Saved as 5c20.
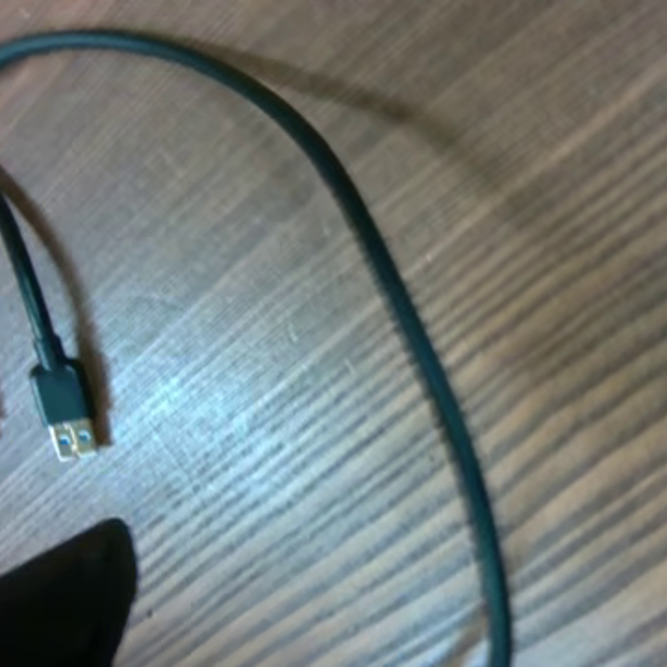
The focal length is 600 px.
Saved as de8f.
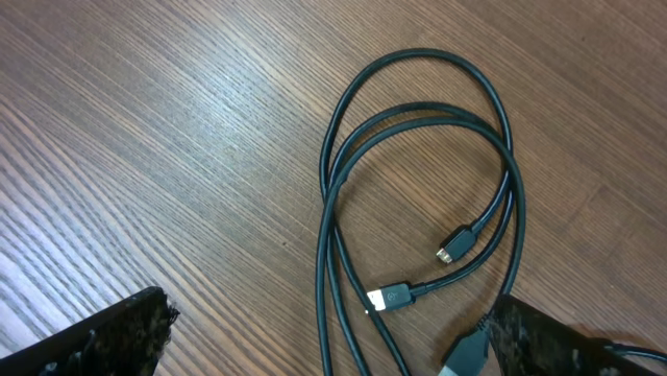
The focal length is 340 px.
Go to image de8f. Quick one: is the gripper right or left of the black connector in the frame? Left
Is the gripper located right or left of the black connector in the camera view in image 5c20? Right
